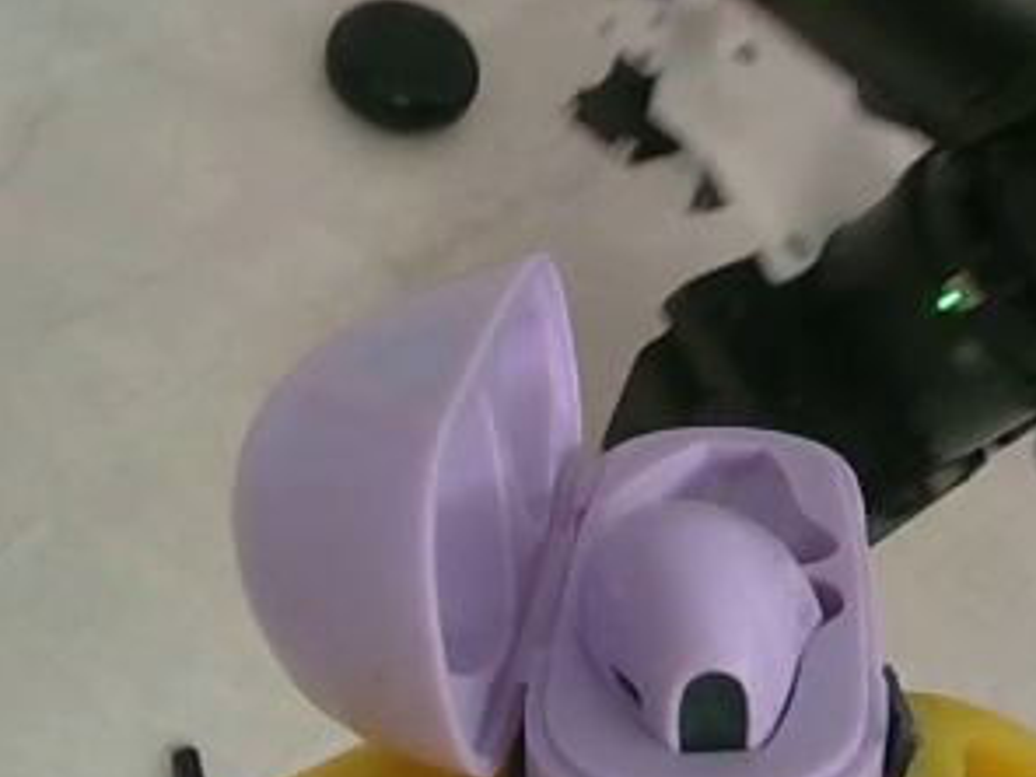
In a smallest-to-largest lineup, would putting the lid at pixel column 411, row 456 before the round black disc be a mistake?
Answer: no
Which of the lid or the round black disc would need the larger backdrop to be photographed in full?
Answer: the round black disc
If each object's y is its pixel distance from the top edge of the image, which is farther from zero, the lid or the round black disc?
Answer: the lid
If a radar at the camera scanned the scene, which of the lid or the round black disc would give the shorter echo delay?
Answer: the lid
